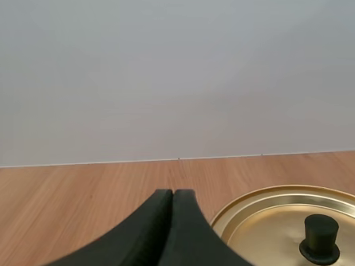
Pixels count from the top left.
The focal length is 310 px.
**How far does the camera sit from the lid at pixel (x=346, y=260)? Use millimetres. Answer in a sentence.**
Measured from the camera, the lid at pixel (x=346, y=260) is 206 millimetres away.

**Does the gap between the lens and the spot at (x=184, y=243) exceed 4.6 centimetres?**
Yes

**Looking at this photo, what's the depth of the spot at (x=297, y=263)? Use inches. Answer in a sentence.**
Relative to the camera, the spot at (x=297, y=263) sits at a depth of 8.2 inches.

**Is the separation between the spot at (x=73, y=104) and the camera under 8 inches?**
No

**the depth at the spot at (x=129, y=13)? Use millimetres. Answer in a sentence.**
The spot at (x=129, y=13) lies at roughly 420 millimetres from the camera.

